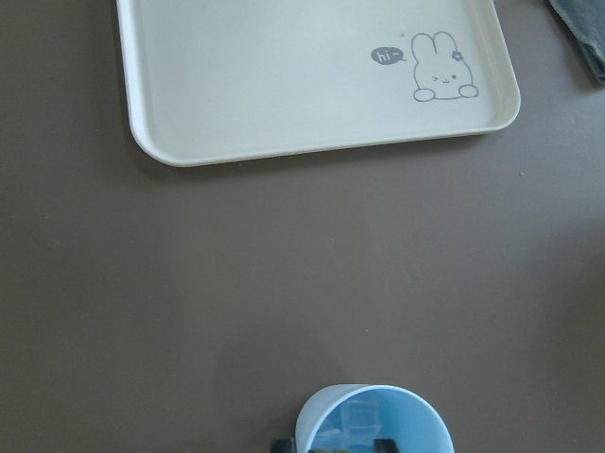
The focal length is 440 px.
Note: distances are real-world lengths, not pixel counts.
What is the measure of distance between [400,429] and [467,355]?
0.289 ft

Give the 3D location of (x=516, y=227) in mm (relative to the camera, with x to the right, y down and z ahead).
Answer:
(170, -1, 350)

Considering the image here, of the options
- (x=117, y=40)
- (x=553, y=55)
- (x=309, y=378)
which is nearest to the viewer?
(x=309, y=378)

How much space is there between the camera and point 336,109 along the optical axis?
13.35 inches

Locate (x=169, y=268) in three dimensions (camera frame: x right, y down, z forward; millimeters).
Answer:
(-89, 26, 292)

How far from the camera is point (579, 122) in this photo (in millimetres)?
384

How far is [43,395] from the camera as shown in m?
0.263

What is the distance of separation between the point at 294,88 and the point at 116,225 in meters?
0.164

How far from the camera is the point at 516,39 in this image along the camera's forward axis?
0.391m

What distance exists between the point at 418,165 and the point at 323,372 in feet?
0.564

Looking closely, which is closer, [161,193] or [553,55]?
[161,193]

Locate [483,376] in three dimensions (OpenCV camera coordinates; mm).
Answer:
(131, 107, 318)

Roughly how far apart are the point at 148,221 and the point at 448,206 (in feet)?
0.729

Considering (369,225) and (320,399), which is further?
(369,225)

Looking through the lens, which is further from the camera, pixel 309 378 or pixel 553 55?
pixel 553 55

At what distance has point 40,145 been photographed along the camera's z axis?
293mm

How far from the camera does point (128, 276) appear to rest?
286mm

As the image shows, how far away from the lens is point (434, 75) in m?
0.364

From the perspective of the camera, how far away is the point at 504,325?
0.330 m

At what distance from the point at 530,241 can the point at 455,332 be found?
3.96 inches

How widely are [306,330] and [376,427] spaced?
75 mm

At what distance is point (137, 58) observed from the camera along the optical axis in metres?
0.315

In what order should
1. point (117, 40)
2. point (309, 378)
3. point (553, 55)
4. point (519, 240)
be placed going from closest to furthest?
point (309, 378)
point (117, 40)
point (519, 240)
point (553, 55)
